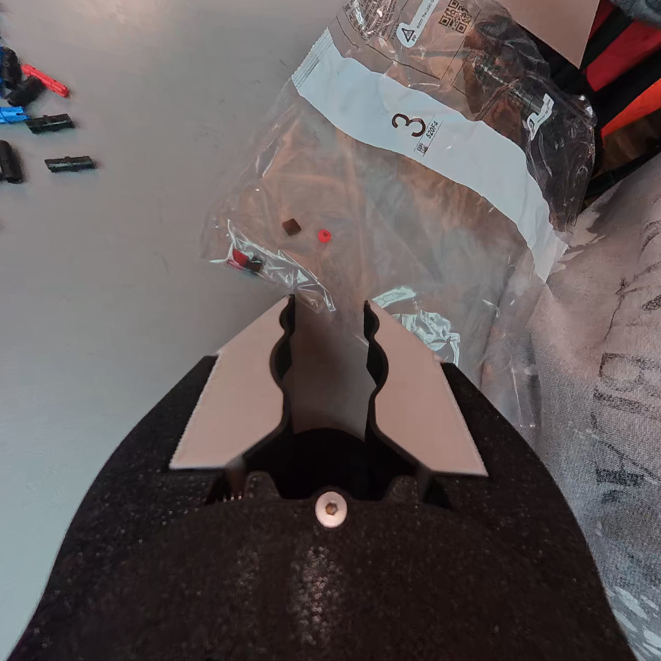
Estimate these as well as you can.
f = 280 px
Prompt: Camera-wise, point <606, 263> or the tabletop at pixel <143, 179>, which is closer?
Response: tabletop at pixel <143, 179>

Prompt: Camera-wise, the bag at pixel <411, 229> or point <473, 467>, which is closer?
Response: point <473, 467>

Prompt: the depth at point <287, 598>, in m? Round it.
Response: 0.04

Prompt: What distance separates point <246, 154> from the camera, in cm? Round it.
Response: 16

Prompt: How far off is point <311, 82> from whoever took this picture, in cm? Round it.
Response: 18

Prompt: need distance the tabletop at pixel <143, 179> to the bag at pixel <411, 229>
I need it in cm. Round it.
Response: 16

